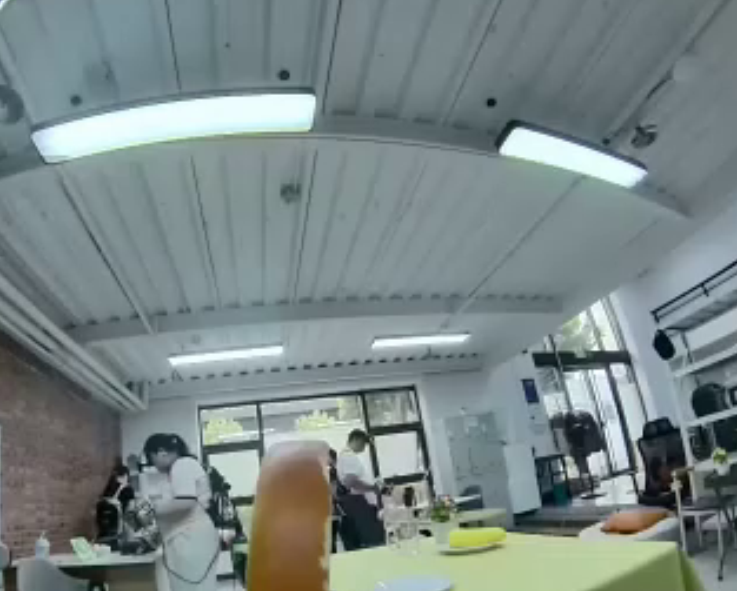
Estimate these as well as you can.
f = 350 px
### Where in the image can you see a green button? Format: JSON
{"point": null}

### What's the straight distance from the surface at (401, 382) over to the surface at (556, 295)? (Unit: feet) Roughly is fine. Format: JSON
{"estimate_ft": 8}

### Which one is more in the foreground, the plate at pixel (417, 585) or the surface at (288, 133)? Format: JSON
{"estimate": "plate at pixel (417, 585)"}

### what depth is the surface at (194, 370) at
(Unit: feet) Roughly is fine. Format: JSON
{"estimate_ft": 14}

